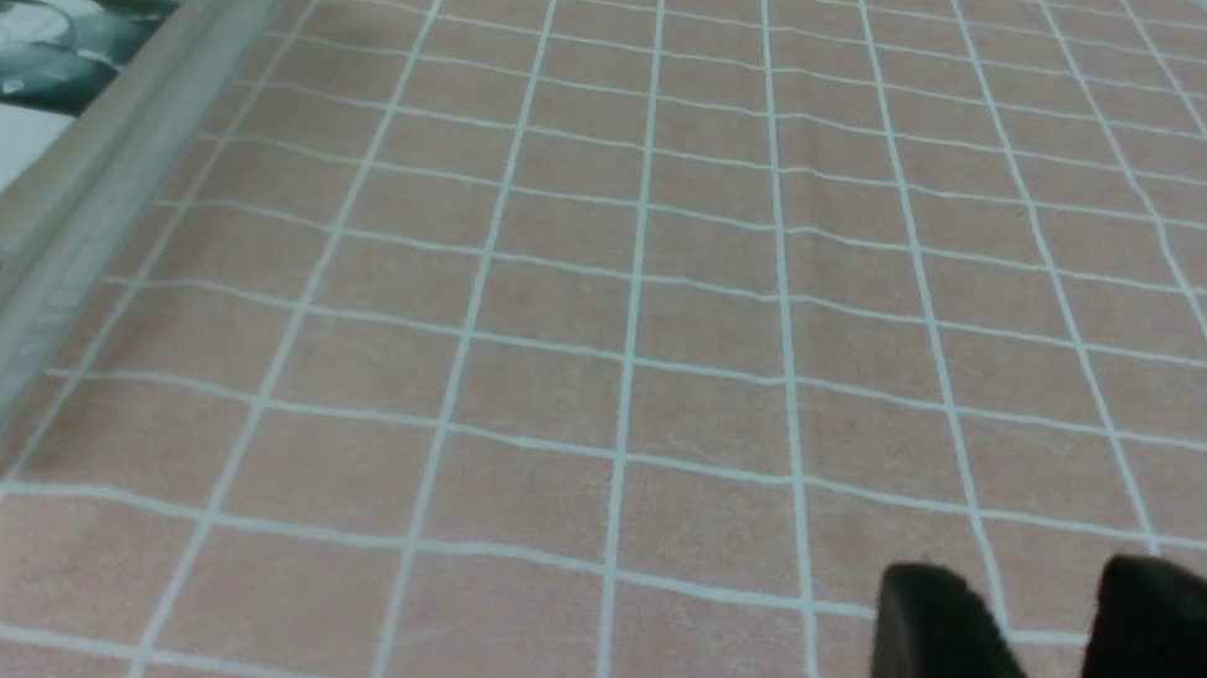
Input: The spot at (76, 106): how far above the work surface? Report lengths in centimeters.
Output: Its height is 3.4 centimeters.
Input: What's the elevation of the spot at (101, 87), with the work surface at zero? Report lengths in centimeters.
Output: Its height is 3.5 centimeters.
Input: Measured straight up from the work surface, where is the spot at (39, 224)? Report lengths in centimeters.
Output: It's 2.0 centimeters up.
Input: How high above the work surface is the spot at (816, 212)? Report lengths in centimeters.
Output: It's 0.0 centimeters up.
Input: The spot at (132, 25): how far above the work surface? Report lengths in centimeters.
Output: It's 3.6 centimeters up.
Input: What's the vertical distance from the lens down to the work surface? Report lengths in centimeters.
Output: The camera is at 21.0 centimeters.
